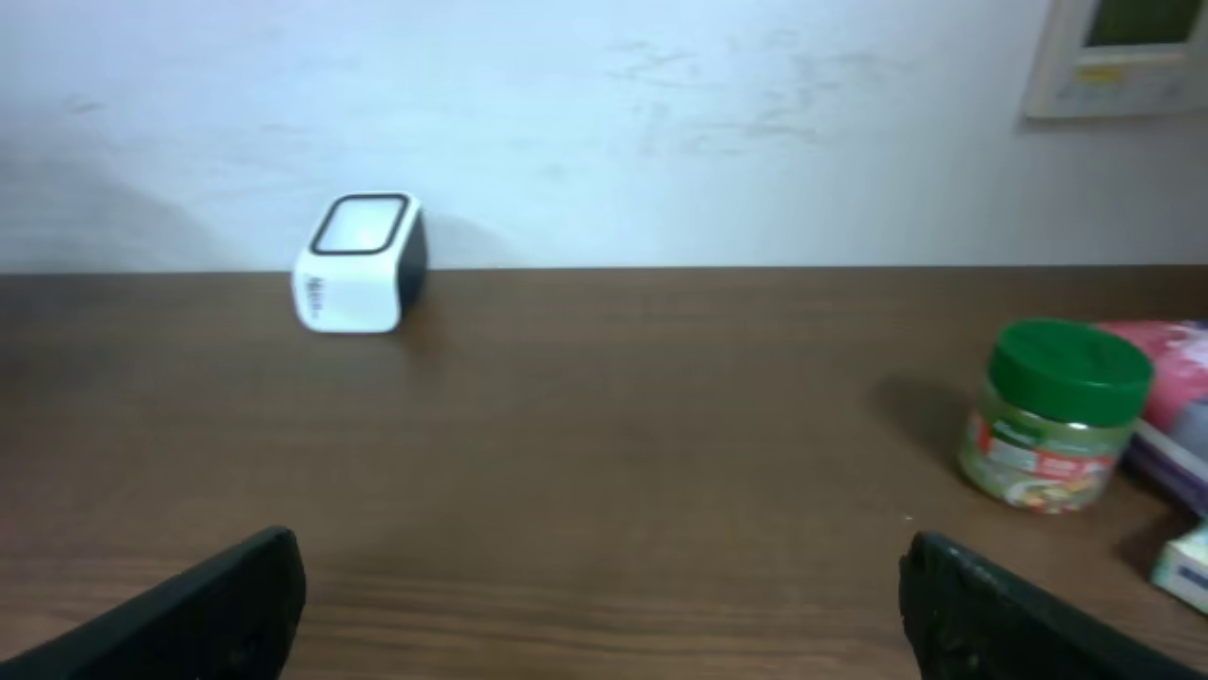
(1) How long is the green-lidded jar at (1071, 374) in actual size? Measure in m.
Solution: 0.099 meters.
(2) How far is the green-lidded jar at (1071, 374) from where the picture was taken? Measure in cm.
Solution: 28.5 centimeters.
